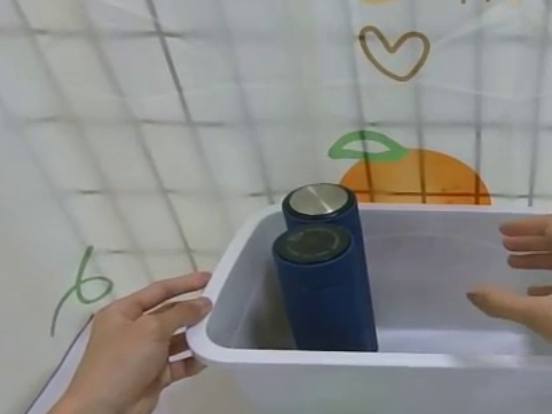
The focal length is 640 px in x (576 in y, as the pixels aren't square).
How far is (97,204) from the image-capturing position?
724 mm

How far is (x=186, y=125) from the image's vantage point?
2.057 ft

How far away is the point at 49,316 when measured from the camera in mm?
764

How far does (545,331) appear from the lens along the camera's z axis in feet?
1.143

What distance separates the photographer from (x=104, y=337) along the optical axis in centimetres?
49.5

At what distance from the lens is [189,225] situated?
28.18 inches

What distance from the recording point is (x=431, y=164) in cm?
59.2

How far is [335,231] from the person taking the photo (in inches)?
20.24
